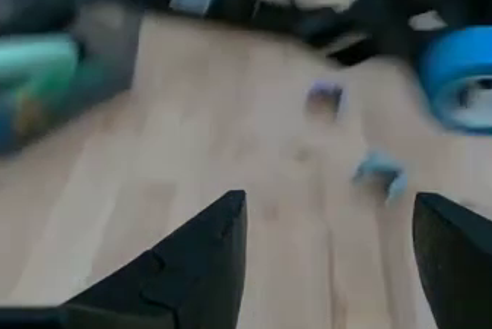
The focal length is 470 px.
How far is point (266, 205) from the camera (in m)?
0.432
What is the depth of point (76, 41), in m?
0.523
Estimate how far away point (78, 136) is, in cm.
45.0
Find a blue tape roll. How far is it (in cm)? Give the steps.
Position in the image: (488, 65)
Opposite edges: (489, 27), (489, 133)
Apparent size = 133 - 27 = 106 px
Physical size ~ 5.6 cm
Depth = focal length * physical size / apparent size = 470 * 5.6 / 106 = 24.8 cm
